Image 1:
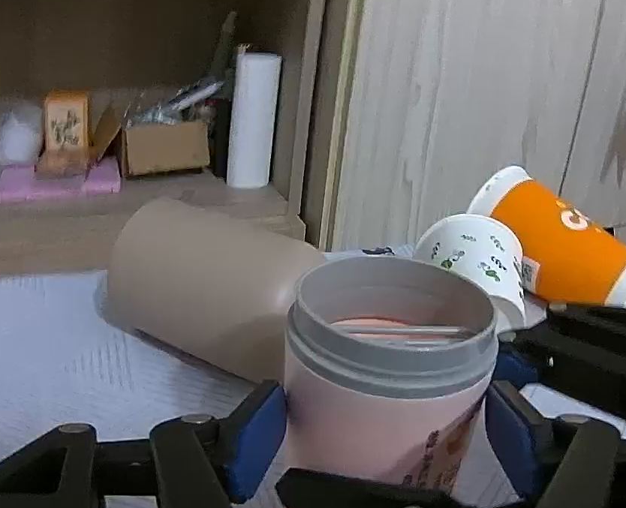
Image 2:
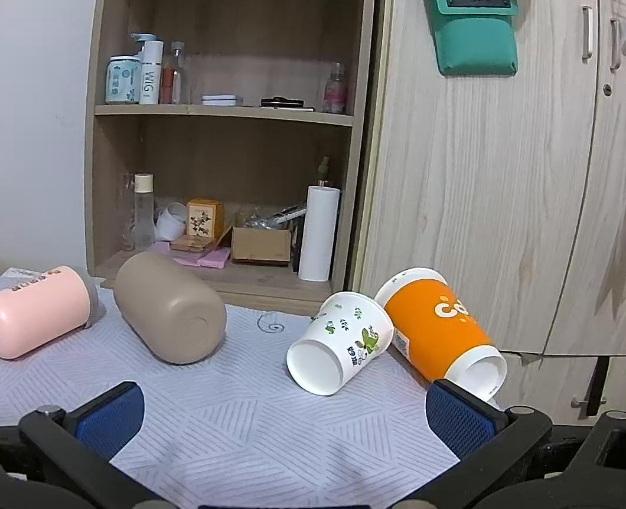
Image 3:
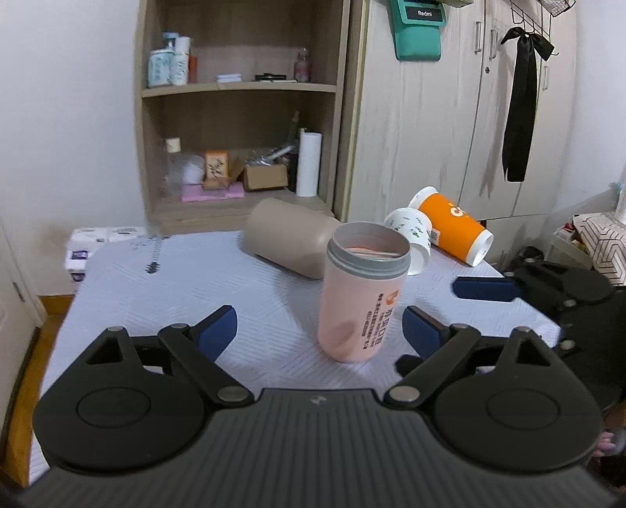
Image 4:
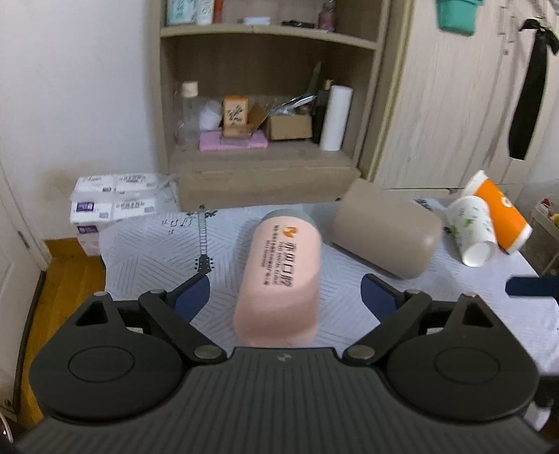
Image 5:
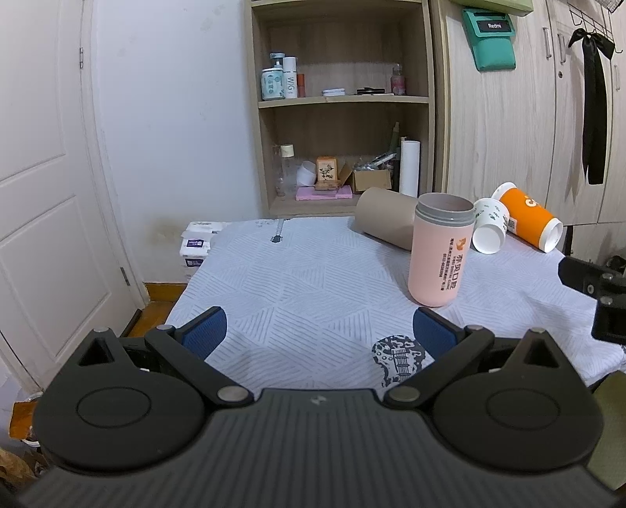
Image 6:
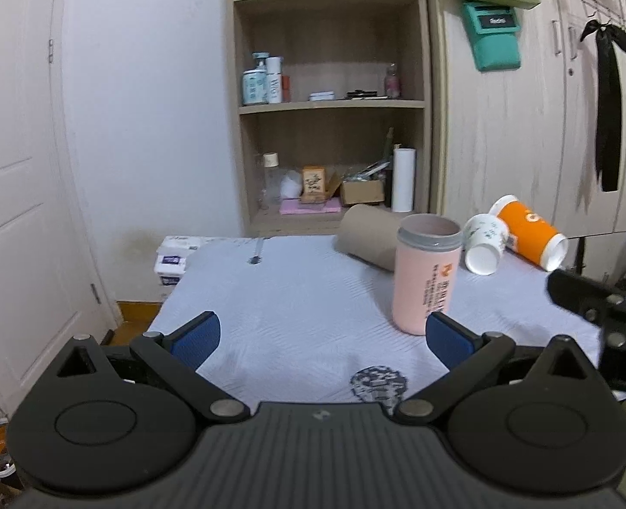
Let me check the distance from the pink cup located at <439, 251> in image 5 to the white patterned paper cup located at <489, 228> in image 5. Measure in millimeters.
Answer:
184
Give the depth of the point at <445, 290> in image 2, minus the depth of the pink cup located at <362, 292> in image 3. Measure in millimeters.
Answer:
222
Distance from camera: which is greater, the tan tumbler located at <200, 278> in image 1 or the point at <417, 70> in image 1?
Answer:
point at <417, 70> in image 1
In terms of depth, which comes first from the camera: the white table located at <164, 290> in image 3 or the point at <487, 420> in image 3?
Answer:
point at <487, 420> in image 3
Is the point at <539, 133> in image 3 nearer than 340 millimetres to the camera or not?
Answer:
no
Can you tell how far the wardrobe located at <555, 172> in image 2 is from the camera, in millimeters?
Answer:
651
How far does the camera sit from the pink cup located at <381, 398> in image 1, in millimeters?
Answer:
124
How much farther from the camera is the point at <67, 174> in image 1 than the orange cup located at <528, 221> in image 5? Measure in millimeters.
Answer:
301
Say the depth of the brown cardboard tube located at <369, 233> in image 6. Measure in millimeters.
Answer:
428
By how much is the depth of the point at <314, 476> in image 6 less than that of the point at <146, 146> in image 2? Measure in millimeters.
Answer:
917
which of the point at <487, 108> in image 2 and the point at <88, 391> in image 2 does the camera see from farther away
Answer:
point at <487, 108> in image 2
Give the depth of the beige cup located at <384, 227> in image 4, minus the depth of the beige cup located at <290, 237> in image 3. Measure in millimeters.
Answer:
-97
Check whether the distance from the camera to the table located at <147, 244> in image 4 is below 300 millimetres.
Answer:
yes
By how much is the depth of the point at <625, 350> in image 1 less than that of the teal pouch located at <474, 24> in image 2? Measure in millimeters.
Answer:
397
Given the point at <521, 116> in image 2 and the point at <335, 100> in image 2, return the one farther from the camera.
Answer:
point at <335, 100> in image 2
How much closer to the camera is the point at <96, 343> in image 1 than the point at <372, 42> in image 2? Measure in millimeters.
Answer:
388
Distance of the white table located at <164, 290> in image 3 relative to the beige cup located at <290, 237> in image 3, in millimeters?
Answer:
160
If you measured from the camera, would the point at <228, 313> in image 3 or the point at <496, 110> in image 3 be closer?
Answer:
point at <228, 313> in image 3
